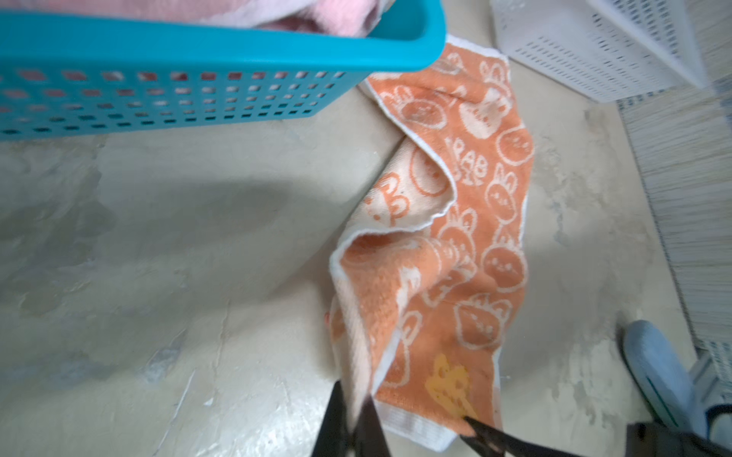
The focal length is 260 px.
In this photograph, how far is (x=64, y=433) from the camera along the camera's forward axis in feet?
0.41

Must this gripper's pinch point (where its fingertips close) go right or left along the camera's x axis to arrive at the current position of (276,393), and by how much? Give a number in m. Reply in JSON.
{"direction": "left", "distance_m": 0.047}

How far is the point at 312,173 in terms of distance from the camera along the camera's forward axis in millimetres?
201

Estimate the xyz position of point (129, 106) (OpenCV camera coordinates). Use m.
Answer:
(-0.103, -0.050, 0.120)

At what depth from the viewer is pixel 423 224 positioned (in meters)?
0.22

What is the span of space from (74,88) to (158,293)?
10.1 cm

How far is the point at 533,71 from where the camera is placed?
377 millimetres

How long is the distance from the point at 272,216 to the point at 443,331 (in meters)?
0.17

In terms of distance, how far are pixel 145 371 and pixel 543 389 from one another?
34.8 centimetres

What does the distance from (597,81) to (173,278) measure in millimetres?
571

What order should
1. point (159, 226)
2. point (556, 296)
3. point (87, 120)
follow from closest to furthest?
point (87, 120) < point (159, 226) < point (556, 296)

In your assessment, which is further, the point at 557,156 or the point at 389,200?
the point at 557,156

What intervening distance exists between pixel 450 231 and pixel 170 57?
23.2 cm

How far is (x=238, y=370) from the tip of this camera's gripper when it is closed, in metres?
0.10

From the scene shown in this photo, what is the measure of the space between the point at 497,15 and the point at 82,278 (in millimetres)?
480

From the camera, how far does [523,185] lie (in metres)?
0.30

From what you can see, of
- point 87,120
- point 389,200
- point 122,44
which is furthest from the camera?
point 389,200

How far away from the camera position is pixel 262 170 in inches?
7.32

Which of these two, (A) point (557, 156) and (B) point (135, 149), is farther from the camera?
(A) point (557, 156)

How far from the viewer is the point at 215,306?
159mm

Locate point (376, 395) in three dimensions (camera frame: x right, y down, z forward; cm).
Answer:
(1.6, 10.6, 16.7)

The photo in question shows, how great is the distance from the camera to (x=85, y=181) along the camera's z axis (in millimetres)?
144

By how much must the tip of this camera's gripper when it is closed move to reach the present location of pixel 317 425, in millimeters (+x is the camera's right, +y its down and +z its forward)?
(-22, 77, 77)

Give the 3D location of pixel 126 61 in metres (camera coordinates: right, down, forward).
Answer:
(-0.062, -0.041, 0.071)

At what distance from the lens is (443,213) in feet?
0.73

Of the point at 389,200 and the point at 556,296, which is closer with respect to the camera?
the point at 389,200

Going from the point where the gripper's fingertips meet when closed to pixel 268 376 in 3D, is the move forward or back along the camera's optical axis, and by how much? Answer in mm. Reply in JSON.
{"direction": "forward", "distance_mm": 70}
